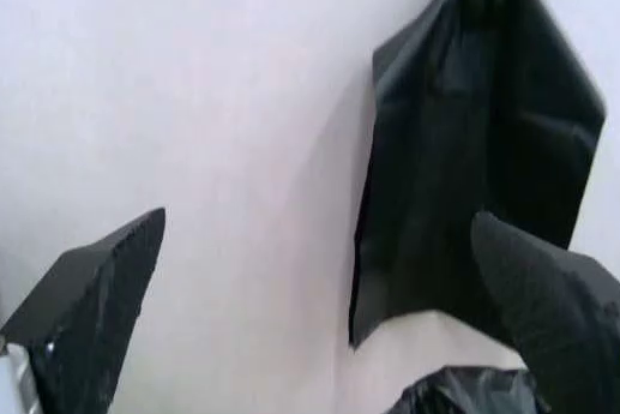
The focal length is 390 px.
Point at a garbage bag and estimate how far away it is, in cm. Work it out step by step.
Location: (492, 115)
Endpoints: (373, 132), (592, 155)
Size in pixels = sqrt((592 - 373)^2 + (155 - 132)^2) = 220 px
Real size ≈ 24.9 cm
Depth = focal length * real size / size in pixels = 390 * 24.9 / 220 = 44.1 cm
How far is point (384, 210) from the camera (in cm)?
46.1
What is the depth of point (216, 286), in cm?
52.6
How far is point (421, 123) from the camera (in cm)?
45.7
